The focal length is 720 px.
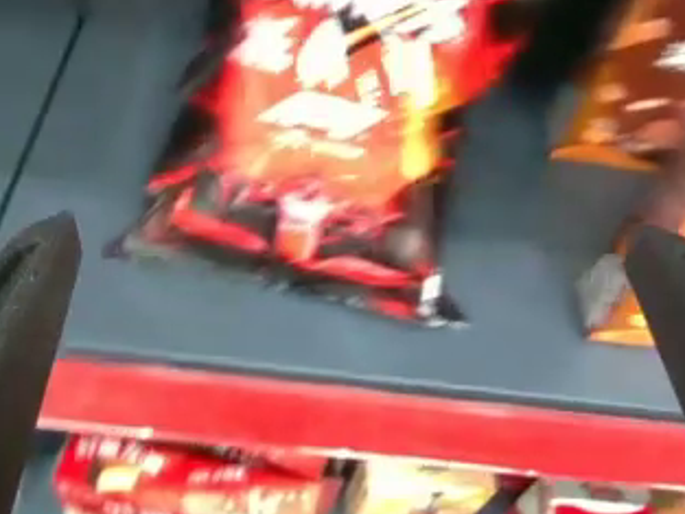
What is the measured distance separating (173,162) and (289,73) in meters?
0.083

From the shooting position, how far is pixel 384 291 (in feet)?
1.229

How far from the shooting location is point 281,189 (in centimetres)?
34.8

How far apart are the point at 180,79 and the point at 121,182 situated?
10.3 cm

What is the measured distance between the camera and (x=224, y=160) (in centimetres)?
35.0

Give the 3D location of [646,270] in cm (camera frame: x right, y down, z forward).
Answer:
(4.9, 0.2, 11.7)

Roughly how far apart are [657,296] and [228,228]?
27.1 centimetres

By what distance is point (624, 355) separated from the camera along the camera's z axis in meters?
0.414

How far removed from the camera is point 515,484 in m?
0.761

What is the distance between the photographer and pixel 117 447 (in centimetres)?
63.1

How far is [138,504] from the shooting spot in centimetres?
61.4

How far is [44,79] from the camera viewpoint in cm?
48.2

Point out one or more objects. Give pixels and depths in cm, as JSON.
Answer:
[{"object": "red-black chip bag", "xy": [333, 110], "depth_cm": 33.6}]

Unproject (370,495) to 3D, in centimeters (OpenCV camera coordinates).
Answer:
(2.5, 21.1, 63.0)

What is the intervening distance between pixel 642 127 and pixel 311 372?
0.896ft

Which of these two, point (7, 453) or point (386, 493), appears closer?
point (7, 453)

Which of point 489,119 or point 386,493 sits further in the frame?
point 386,493

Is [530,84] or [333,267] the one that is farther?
[530,84]
